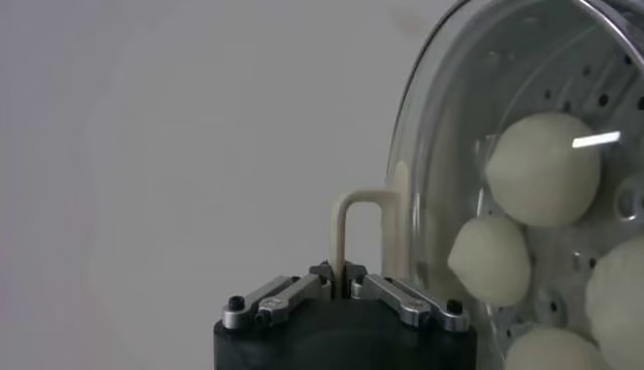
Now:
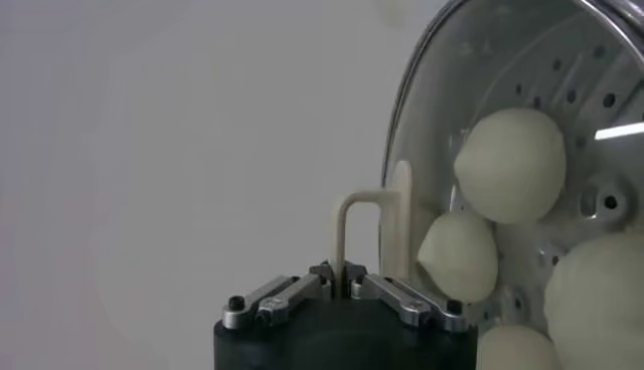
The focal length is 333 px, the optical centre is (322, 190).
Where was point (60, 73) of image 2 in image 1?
[95, 89]
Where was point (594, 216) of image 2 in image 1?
[632, 217]
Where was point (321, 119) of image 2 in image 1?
[343, 127]
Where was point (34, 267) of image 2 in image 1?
[71, 274]
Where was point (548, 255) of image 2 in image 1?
[584, 258]
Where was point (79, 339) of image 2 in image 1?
[113, 343]
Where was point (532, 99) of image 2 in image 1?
[562, 103]
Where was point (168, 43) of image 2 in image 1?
[195, 58]
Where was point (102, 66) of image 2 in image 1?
[133, 81]
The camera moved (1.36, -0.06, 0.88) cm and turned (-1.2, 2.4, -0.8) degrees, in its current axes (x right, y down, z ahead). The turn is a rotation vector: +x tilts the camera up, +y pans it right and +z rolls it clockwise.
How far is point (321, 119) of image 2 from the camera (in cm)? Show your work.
Same point in image 1: (343, 127)
Lens distortion: small
With the camera's turn undone = (343, 127) rotated by (1.2, -2.4, 0.8) degrees = (330, 120)
Disparity in x = 330 - 321 = 9 px, too small to triangulate
Depth ~ 53.8 cm
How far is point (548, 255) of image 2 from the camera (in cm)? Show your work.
Same point in image 1: (584, 258)
Lens distortion: small
With the camera's turn undone = (584, 258) rotated by (1.2, -2.4, 0.8) degrees = (560, 252)
Disparity in x = 560 - 548 = 12 px
Pixels from centre = 560 - 322 = 238 px
Depth = (focal length * move right - pixels from centre * move ahead) / disparity = (333 * 1.36 - 238 * 0.88) / 12 = (452.88 - 209.44) / 12 = 243.44 / 12 = 20.3 cm
